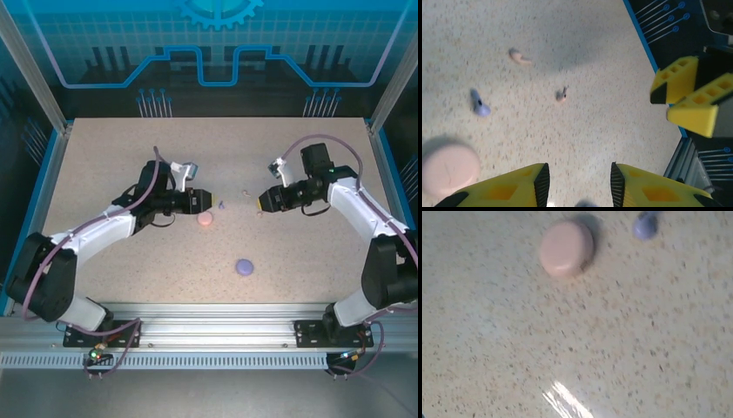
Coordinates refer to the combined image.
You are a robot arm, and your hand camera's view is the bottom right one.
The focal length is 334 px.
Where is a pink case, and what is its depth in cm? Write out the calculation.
Location: (566, 248)
Edges: (558, 277), (576, 223)
Span in pixels = √((576 − 558)² + (277 − 223)²) = 57 px
Actual span ≈ 4.6 cm
Depth = focal length × actual span / span in pixels = 334 × 4.6 / 57 = 27.0 cm
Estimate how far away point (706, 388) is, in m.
0.21
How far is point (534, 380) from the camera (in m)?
0.30
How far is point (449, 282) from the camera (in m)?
0.39
